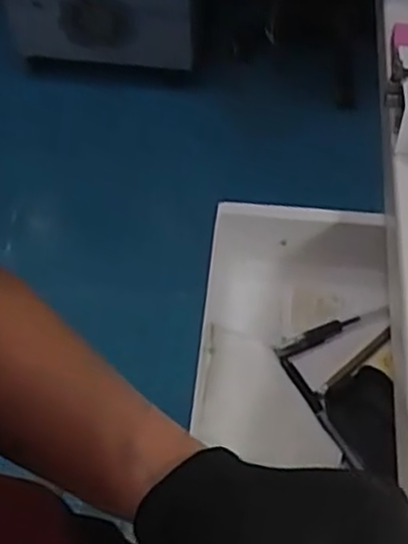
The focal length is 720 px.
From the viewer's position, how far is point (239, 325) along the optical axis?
1.788ft

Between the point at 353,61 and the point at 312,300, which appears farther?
the point at 353,61

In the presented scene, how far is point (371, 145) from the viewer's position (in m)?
1.725

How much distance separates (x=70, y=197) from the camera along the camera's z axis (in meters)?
1.935

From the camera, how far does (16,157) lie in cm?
190.3

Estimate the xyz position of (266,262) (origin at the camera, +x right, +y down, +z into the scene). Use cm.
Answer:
(5.1, -0.8, 57.6)

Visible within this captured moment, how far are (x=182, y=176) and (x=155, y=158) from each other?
0.273 feet

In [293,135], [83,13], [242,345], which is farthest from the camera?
[293,135]

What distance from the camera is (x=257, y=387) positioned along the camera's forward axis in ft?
1.751

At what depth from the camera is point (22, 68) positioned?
1.814m

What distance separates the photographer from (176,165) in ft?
6.175

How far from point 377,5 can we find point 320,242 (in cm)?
26.6

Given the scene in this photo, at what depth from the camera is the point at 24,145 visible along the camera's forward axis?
189.5 centimetres

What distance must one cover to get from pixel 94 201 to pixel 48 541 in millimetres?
1498

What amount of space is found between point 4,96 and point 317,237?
1.469 meters

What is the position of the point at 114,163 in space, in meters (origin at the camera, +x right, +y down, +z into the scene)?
(-0.228, -0.283, 1.916)

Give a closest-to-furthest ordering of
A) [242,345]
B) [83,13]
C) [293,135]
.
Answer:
[242,345], [83,13], [293,135]

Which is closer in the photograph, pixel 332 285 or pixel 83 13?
pixel 332 285

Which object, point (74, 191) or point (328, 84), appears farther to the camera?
point (74, 191)

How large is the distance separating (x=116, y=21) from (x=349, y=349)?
1.277 metres

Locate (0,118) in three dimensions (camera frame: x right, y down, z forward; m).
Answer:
(-0.504, -0.386, 1.881)

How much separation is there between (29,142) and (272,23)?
2.265 feet

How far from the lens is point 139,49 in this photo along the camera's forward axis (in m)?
1.703
